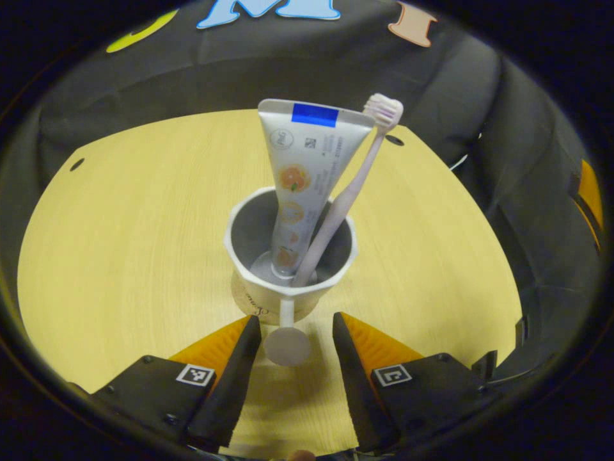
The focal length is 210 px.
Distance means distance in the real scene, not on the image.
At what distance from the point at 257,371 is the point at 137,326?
0.472 feet

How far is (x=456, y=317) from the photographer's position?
0.659ft

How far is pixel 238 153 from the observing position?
32.0 cm

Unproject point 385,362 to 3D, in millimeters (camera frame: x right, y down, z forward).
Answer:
(39, 72, 75)

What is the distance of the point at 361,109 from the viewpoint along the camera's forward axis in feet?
1.593

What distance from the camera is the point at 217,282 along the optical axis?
7.57 inches

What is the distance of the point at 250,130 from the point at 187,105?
0.884ft

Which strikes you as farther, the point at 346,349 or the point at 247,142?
the point at 247,142

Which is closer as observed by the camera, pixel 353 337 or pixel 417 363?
pixel 417 363

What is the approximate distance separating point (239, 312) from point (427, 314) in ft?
0.719

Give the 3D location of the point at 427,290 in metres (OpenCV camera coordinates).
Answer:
(0.157, 0.085, 0.221)

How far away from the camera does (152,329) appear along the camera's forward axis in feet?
0.475

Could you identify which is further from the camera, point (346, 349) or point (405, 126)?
point (405, 126)

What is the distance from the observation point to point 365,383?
61mm

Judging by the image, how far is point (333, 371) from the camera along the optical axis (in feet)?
0.510

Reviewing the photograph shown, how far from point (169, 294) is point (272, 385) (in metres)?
0.150

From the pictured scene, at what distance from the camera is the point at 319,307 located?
0.195 metres

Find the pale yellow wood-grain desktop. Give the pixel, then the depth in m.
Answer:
[132, 243], 0.195 m
